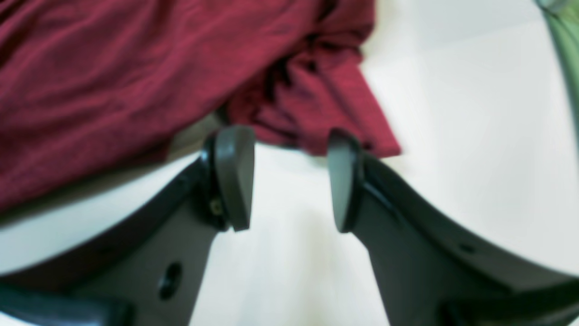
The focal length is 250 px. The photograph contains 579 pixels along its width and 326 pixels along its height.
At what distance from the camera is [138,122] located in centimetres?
15.4

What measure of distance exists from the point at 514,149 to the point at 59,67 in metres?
0.34

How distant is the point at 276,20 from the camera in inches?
7.49

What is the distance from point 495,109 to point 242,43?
0.22 m

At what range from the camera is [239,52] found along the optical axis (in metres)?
0.18

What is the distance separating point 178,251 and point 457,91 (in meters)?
0.24

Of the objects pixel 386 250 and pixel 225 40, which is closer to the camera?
pixel 386 250

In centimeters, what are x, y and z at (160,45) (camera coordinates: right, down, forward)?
(-9.3, -8.6, 17.9)

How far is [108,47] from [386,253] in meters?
0.21

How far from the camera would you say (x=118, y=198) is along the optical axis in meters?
0.15

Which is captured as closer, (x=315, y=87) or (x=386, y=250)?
(x=386, y=250)

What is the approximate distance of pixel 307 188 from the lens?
0.560 ft

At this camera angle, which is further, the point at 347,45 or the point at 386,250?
the point at 347,45

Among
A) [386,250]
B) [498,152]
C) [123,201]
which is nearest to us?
[386,250]

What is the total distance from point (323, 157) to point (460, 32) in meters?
0.18

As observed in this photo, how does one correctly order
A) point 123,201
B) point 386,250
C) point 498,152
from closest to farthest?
point 386,250 < point 123,201 < point 498,152

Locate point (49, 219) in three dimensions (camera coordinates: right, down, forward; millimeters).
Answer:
(-139, 33, 142)

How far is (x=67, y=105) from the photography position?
0.513 ft

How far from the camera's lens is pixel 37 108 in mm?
151

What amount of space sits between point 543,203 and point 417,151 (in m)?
0.11

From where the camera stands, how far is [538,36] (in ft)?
0.79

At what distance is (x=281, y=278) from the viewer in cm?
15.4

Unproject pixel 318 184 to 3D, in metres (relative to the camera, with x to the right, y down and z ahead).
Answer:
(0.020, 0.015, 0.173)
